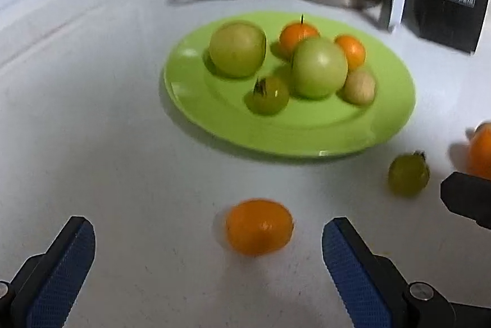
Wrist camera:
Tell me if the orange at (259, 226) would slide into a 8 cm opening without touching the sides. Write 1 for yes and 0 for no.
1
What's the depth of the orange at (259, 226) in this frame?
Approximately 16.6 cm
